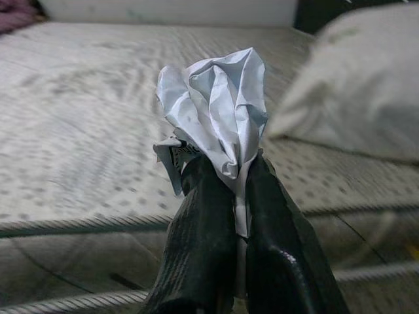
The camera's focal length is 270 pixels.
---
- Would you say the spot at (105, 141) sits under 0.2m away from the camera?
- No.
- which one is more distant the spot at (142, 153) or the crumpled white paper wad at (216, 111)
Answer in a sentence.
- The spot at (142, 153), it's more distant.
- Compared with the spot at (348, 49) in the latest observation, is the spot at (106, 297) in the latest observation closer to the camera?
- Yes.
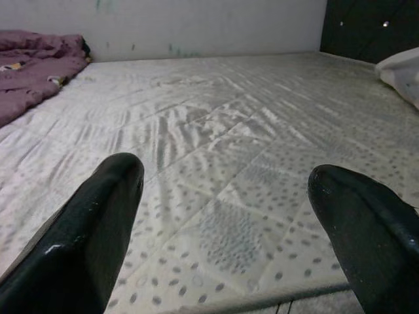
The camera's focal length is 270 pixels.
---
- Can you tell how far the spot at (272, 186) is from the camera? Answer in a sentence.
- That's 0.359m.
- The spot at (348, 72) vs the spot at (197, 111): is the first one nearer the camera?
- No.
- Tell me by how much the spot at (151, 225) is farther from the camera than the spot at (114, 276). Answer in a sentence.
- That's about 0.219m.
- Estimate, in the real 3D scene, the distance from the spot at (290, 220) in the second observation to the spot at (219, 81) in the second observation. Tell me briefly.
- approx 0.678m
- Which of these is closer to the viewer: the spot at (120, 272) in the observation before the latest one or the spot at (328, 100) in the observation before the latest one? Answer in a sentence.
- It's the spot at (120, 272) in the observation before the latest one.
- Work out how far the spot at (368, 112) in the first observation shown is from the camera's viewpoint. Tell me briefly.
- About 0.314m.
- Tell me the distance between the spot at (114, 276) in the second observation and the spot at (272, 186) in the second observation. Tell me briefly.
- Just about 0.301m.
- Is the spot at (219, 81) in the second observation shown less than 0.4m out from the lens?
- No.
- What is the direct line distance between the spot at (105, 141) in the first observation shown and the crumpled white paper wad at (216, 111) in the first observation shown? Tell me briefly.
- roughly 0.303m
